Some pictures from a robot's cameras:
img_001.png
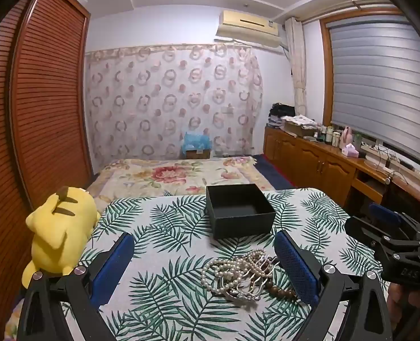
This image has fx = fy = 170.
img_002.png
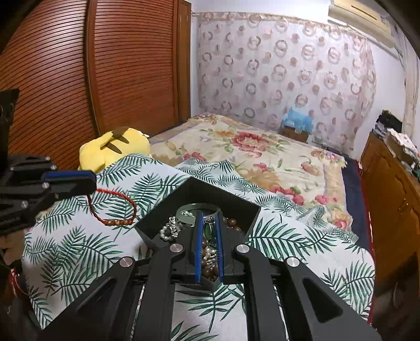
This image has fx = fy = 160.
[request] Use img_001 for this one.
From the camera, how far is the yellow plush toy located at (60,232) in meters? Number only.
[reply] 0.37
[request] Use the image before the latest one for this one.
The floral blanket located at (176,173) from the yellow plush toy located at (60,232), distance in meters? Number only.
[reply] 0.99
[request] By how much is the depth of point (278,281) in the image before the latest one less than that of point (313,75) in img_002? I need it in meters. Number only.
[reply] 1.02
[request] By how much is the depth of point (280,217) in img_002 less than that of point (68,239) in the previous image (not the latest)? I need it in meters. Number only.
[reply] 0.14
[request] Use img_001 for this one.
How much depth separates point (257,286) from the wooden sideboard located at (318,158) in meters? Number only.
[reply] 1.20
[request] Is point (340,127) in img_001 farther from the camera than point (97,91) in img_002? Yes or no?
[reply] Yes
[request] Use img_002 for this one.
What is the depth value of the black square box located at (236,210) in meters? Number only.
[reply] 0.24
